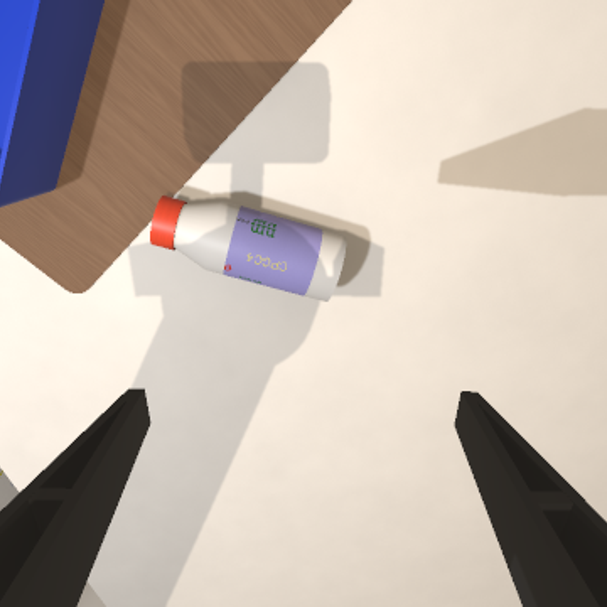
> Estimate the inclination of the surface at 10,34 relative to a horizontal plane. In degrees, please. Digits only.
0
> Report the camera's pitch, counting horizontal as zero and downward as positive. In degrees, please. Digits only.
67
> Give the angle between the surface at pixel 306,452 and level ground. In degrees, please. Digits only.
0
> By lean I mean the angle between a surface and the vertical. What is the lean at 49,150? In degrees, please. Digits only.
0
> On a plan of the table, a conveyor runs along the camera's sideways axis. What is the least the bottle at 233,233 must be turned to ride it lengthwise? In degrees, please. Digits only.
17
